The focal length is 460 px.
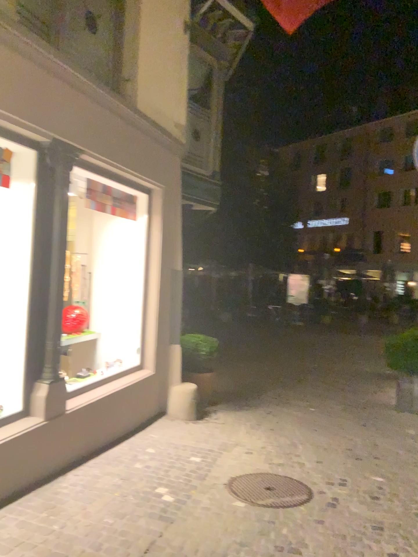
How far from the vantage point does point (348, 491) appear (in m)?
3.92

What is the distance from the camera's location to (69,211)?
12.9 ft

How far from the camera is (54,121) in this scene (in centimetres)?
353

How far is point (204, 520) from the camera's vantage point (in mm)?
3316

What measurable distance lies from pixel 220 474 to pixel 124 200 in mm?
2893

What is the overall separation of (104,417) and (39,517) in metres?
1.35

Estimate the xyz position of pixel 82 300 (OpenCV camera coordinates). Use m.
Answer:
(-1.10, 0.25, 4.08)

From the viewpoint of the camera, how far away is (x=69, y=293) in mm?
3936

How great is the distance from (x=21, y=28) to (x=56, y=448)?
318 centimetres

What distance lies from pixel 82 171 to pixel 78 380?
1915 millimetres

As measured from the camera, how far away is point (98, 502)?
345cm

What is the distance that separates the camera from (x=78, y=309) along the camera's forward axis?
4.01 meters

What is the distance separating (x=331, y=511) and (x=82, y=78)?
3.97 meters

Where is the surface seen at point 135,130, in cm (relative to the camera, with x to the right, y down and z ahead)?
(-74, -144, 471)

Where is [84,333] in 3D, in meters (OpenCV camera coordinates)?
(-1.09, 0.54, 4.11)

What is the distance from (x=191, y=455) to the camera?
463 cm

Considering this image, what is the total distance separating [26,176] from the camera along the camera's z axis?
12.6ft
